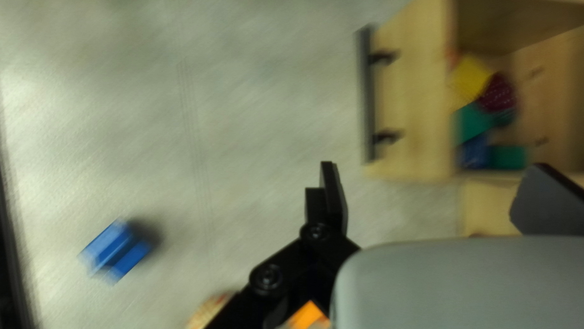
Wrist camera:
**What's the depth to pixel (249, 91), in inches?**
13.9 in

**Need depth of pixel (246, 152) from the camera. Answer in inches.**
13.8 in

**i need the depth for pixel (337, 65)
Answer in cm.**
37.4 cm

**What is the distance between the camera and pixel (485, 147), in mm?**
359 mm

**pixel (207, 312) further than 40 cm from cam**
no

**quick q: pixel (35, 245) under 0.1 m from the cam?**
no

